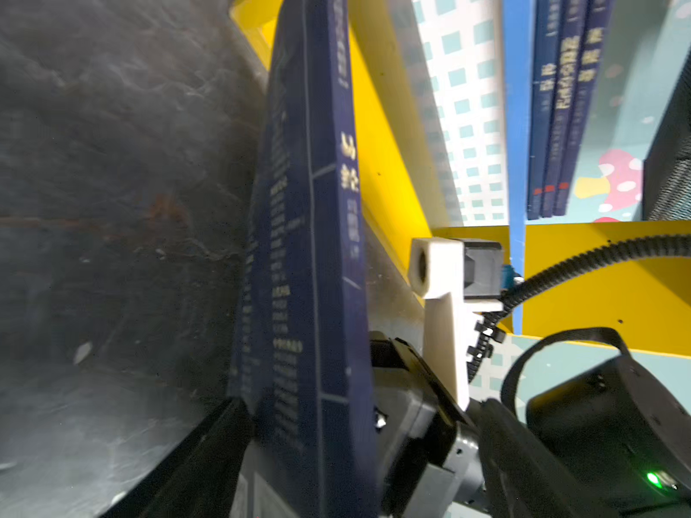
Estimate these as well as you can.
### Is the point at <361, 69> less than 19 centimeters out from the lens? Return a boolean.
False

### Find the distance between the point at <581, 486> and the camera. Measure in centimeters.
6.0 centimeters.

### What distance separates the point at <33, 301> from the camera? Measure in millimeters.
100 millimeters.

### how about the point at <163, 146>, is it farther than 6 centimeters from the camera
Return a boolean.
True

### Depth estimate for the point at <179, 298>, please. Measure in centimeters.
14.0 centimeters.

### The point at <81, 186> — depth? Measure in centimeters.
10.9 centimeters.

